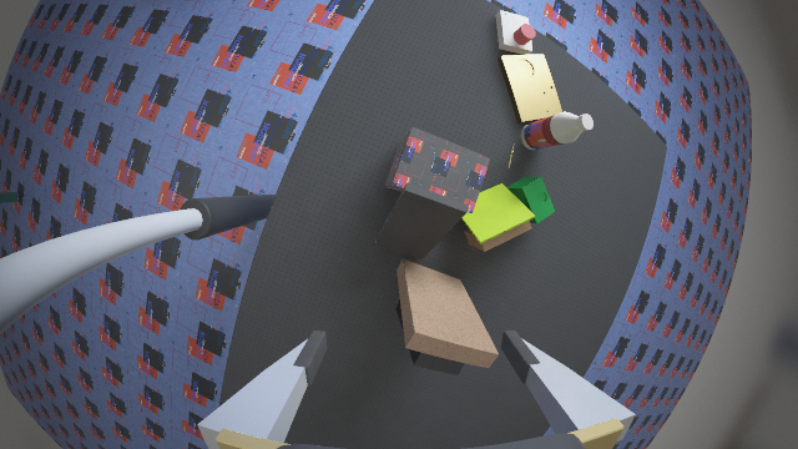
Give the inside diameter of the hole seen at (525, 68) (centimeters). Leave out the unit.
5
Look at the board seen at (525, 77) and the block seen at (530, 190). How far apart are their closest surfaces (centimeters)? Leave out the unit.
13
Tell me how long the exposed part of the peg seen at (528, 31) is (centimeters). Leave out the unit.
4
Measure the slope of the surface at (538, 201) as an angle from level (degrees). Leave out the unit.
5
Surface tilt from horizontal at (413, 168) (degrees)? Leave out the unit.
0
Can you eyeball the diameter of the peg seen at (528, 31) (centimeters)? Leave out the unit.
4
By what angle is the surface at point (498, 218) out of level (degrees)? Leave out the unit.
55
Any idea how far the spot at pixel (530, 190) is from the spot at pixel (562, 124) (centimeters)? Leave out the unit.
15
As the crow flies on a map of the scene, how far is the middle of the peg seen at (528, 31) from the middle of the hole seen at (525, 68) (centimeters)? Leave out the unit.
8
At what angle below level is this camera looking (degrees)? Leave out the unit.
80
